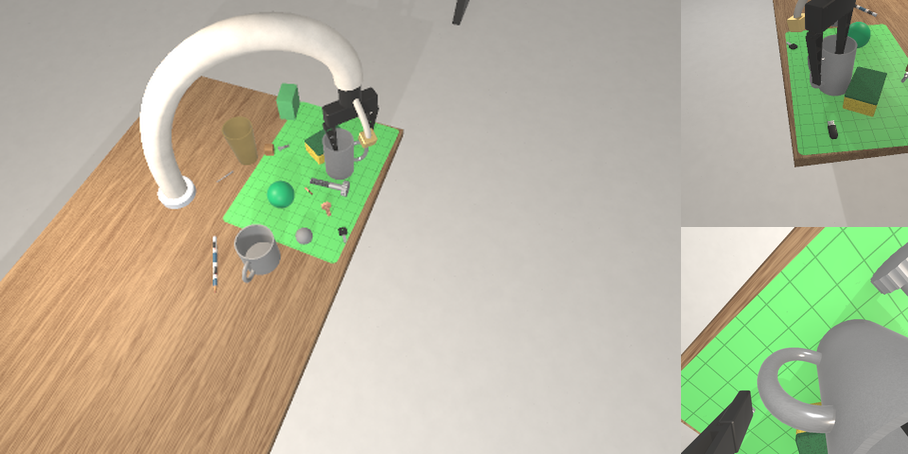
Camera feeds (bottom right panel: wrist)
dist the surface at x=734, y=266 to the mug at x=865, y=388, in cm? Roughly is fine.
83 centimetres
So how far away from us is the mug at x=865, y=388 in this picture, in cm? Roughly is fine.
6 centimetres
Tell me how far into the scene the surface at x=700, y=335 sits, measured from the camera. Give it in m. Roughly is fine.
0.15 metres
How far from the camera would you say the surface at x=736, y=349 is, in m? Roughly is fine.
0.16 metres
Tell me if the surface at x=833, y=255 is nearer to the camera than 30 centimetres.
yes
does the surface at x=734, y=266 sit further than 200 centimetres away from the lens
no
